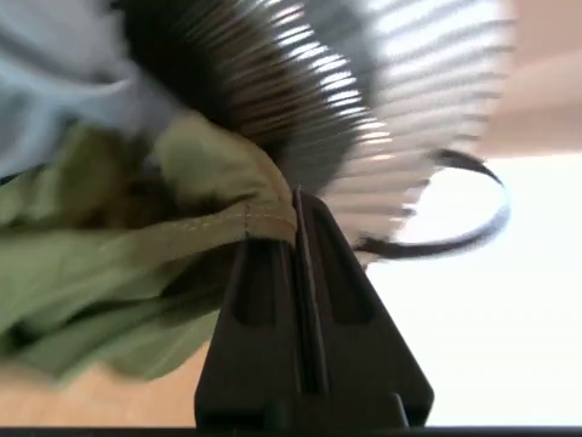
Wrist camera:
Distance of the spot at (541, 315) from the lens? Close to 0.651 m.
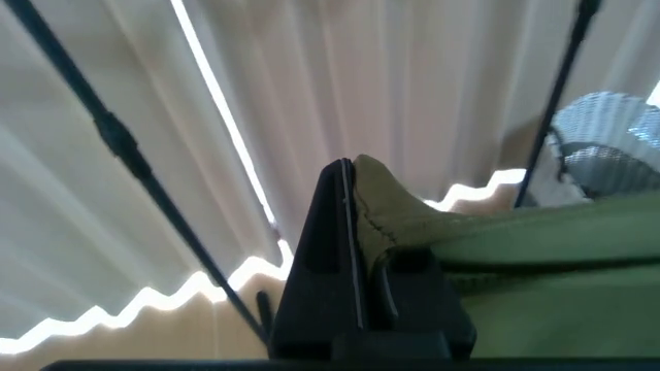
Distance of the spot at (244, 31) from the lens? Close to 0.648 m.
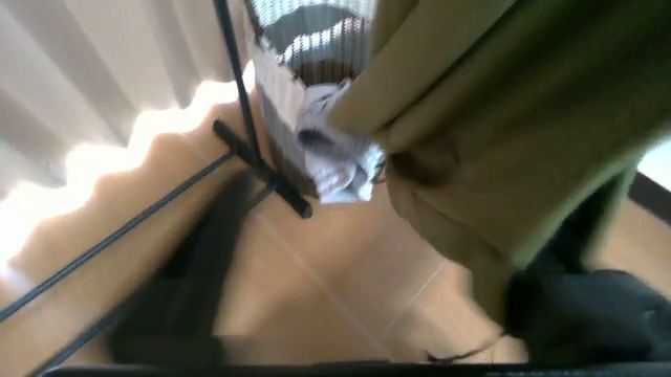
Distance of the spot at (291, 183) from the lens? Close to 0.867 m.
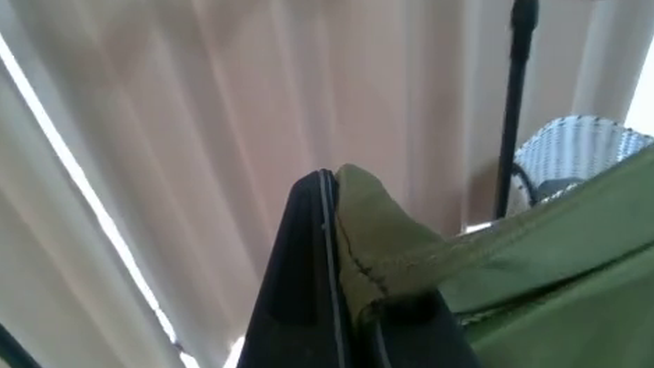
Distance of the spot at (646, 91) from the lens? Close to 1.248 m.
